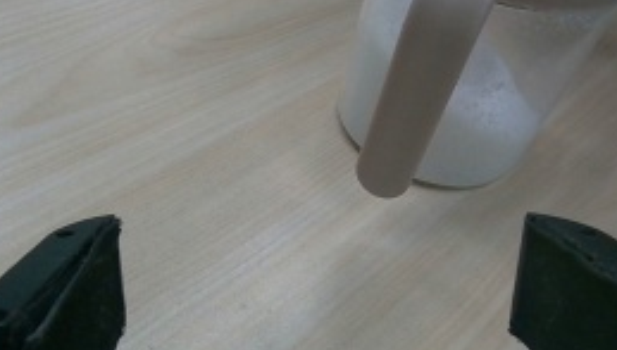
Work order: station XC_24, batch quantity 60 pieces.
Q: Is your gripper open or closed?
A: Open
Q: Is the separation between pixel <15, 253> and the camera under 40 cm?
A: yep
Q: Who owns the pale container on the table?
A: I can't tell from the photo
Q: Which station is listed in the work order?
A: XC_24
Q: the depth at the pinkish strap located at <422, 72> in cm?
A: 13.5 cm
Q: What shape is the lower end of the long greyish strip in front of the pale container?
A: Rounded
